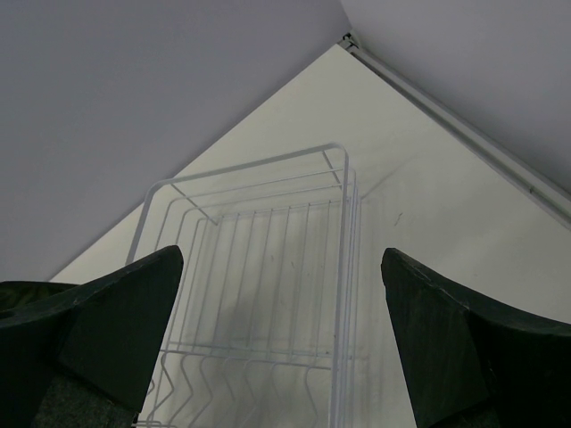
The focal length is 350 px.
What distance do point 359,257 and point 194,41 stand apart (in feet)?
1.32

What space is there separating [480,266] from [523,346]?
345 mm

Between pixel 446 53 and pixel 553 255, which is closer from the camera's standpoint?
pixel 553 255

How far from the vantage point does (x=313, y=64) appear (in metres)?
0.62

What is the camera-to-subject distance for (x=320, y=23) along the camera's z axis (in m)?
0.59

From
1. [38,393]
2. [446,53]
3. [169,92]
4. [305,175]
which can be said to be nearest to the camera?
[38,393]

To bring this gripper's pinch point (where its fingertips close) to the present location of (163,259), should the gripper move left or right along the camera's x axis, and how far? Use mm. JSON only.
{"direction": "left", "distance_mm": 43}

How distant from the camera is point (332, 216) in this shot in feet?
1.56

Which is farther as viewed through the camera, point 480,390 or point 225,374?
point 225,374

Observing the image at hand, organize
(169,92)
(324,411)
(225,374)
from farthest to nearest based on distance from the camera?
(169,92)
(225,374)
(324,411)

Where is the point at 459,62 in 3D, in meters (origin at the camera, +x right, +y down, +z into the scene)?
(0.189, -0.169, 0.393)

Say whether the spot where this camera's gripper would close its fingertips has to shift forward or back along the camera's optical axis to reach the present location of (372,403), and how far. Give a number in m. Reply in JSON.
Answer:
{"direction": "forward", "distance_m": 0.205}

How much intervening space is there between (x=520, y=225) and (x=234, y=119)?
488mm

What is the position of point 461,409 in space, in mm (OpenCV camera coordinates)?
(39, 45, 79)

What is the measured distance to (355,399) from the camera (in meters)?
0.36

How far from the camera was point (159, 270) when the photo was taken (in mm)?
127

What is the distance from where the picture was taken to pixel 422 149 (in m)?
0.45

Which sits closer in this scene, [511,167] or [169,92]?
[511,167]

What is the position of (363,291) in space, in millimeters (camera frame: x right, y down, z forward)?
(83, 92, 410)

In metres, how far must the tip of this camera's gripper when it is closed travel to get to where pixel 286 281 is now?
0.32

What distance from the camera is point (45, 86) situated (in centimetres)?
48.7

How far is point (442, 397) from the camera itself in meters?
0.09

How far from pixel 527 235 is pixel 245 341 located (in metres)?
0.35

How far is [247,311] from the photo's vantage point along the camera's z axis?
0.47 metres

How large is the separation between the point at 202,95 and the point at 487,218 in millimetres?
471

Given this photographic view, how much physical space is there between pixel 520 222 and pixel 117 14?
55.7 cm

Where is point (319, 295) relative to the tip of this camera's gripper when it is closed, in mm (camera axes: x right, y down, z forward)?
(39, 84, 284)
